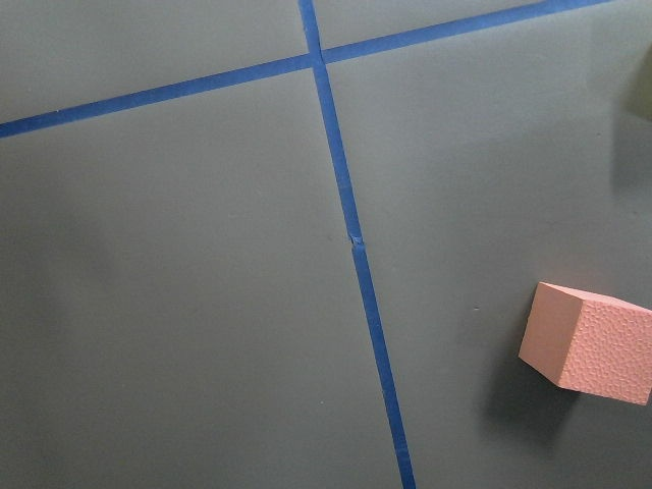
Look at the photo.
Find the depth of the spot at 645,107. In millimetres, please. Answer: About 344 mm from the camera.
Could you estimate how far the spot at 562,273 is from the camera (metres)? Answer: It's roughly 0.355 m from the lens.
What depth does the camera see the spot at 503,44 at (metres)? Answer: That's 0.338 m.
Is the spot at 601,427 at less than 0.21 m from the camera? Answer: No.
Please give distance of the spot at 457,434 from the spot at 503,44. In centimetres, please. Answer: My estimate is 29.2 cm.
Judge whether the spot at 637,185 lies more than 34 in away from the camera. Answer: No.
